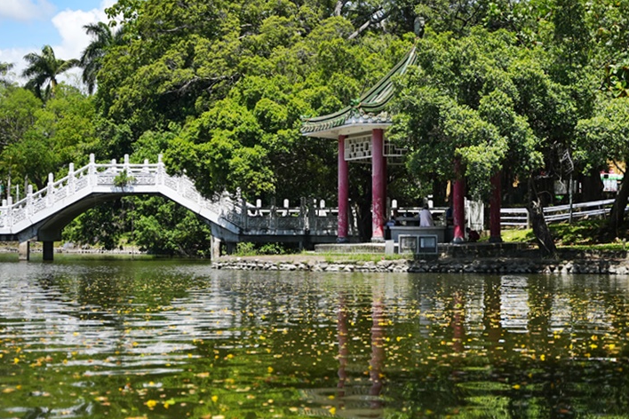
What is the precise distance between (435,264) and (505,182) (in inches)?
934

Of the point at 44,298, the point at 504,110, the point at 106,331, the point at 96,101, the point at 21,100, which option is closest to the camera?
the point at 106,331

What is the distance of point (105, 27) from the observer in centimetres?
6891

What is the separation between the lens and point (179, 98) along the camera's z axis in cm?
5110

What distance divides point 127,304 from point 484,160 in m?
11.8

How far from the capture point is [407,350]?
11.2 metres

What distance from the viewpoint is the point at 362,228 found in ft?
134

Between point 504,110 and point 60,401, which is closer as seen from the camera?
point 60,401

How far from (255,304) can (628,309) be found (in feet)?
20.7

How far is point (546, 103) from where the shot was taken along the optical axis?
1113 inches

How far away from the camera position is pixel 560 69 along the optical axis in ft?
94.1

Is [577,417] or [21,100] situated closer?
[577,417]

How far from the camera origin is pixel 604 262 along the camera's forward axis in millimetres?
28103

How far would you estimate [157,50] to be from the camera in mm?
50296

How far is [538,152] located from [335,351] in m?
19.0

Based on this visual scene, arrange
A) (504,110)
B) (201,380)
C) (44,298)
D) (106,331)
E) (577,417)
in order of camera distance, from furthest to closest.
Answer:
1. (504,110)
2. (44,298)
3. (106,331)
4. (201,380)
5. (577,417)

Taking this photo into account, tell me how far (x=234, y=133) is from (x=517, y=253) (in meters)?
12.8

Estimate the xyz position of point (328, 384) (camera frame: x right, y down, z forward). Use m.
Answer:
(0.12, 1.55, 8.92)

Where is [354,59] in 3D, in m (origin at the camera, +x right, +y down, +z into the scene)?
(1.62, -6.15, 40.96)

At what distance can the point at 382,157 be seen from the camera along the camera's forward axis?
36.0 m

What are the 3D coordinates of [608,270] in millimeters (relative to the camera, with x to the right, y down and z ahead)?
(8179, 1693, 27874)

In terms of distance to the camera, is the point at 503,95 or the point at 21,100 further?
the point at 21,100

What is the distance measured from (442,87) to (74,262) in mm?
18942
